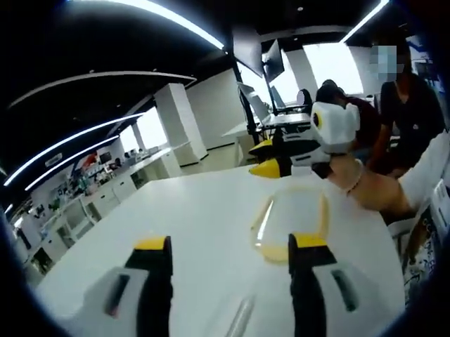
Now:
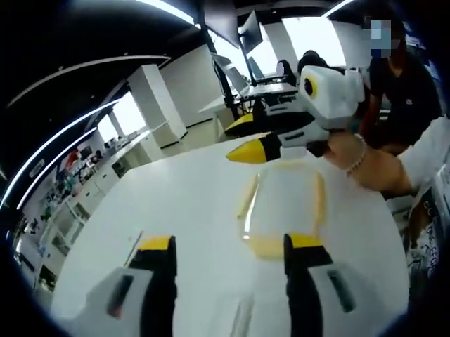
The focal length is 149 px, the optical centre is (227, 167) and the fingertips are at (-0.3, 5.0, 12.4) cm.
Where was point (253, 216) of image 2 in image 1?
[265, 228]
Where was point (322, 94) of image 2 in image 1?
[325, 125]
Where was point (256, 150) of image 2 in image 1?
[272, 167]
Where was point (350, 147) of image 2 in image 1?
[350, 169]
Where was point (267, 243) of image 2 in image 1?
[277, 250]
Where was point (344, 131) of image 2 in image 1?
[345, 156]
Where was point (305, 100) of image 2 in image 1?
[314, 130]
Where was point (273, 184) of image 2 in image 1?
[285, 203]
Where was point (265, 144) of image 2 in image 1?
[280, 163]
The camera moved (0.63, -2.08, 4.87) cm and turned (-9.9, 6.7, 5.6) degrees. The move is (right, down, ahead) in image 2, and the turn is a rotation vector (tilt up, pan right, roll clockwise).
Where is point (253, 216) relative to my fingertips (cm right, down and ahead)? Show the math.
Same point in image 1: (265, 228)
Lens distortion: too large to triangulate
Depth by eye ≈ 25.9 cm
Right of the camera ≈ 4.7 cm
Down from the camera ≈ 9.0 cm
Offset = (right, down, depth) - fingertips = (4.7, 9.0, 25.9) - (-0.3, 5.0, 12.4) = (5.0, 4.0, 13.5) cm
If I closed now, would that point be between the fingertips? no
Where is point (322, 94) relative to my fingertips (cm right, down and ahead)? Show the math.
Same point in image 1: (325, 125)
Lens distortion: too large to triangulate
Depth by eye ≈ 13.3 cm
Right of the camera ≈ 11.2 cm
Down from the camera ≈ -8.7 cm
Offset = (right, down, depth) - fingertips = (11.2, -8.7, 13.3) - (-0.3, 5.0, 12.4) = (11.5, -13.7, 0.9) cm
If I closed now, would that point be between the fingertips? no
